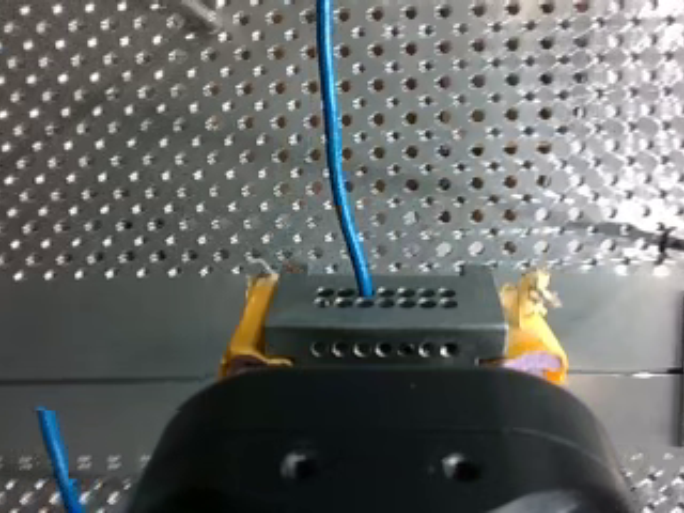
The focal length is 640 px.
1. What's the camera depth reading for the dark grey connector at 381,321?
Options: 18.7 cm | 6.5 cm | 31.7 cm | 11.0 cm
11.0 cm
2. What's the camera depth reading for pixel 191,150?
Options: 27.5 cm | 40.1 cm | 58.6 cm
40.1 cm
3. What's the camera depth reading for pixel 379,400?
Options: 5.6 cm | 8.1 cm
8.1 cm
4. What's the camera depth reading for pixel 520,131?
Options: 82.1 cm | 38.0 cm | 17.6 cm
38.0 cm
